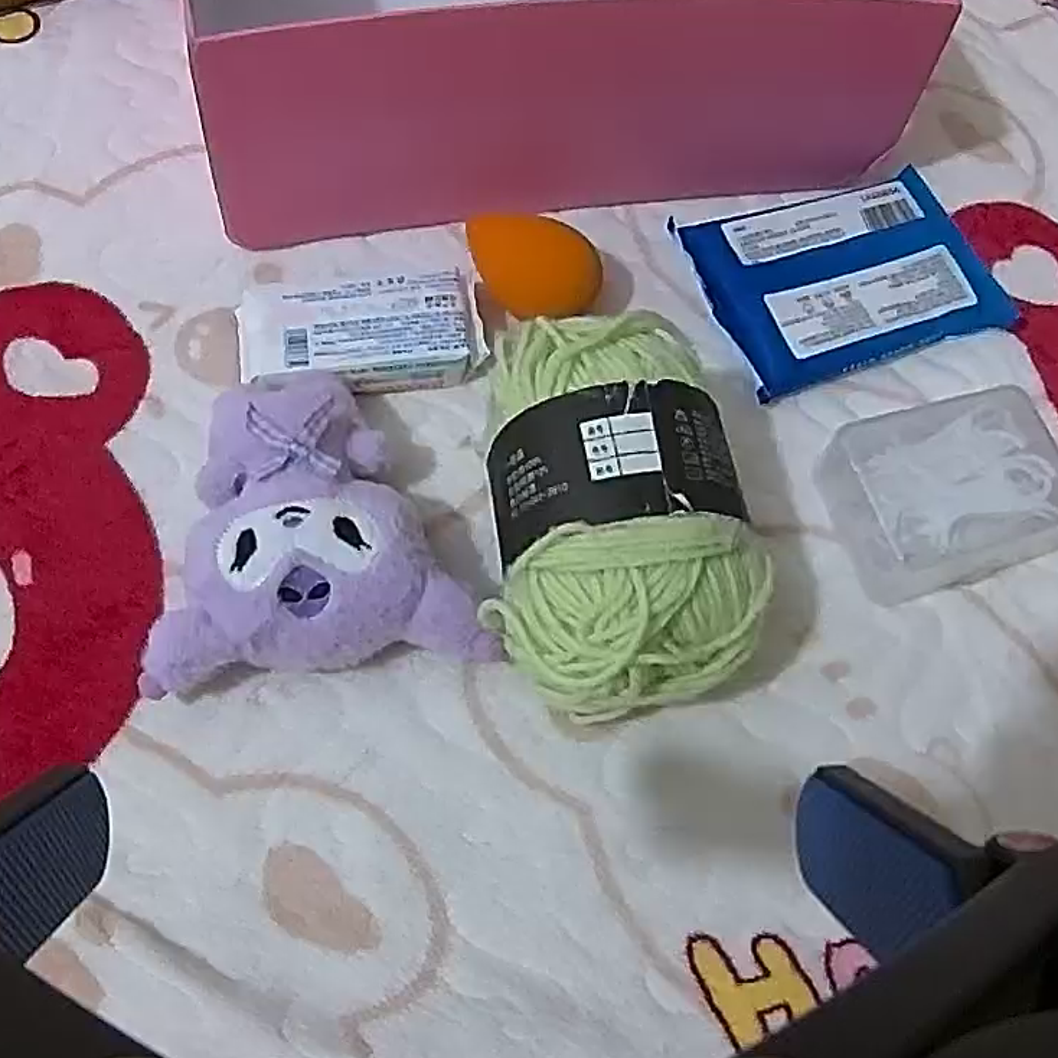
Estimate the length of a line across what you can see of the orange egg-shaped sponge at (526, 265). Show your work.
True span ~ 4.5 cm
Edge pixels: (476, 269), (601, 260)
Span in pixels = sqrt((601 - 476)**2 + (269 - 260)**2) = 125 px
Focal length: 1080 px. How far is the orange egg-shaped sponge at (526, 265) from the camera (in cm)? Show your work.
Distance from the camera = focal length * true span / span in pixels = 1080 * 4.5 / 125 = 38.9 cm
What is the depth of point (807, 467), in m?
0.369
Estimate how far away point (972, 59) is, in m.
0.463
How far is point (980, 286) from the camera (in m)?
0.390
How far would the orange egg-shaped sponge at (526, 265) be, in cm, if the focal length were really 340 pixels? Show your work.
Distance from the camera = focal length * true span / span in pixels = 340 * 4.5 / 125 = 12.2 cm
